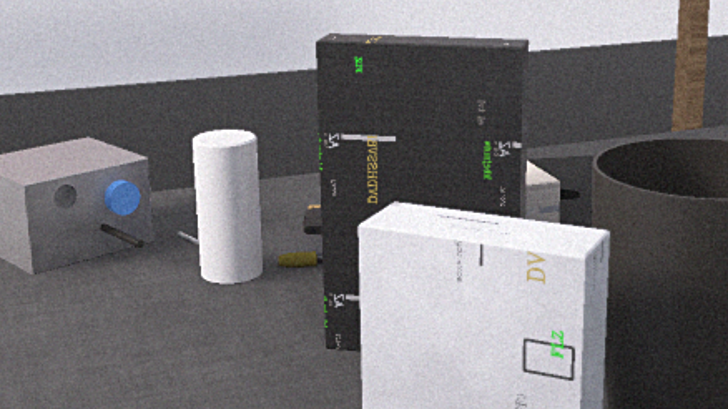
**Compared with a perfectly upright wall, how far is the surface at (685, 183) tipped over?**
~3°

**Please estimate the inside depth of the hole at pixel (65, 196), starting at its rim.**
~0.8 cm

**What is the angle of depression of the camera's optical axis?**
~18°

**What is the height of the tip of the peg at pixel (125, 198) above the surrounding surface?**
~0.7 cm

